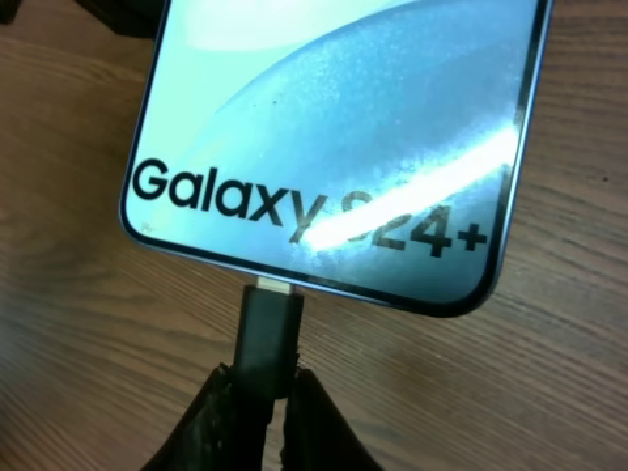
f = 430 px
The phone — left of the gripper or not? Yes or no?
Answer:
no
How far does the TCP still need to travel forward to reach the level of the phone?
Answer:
around 0.009 m
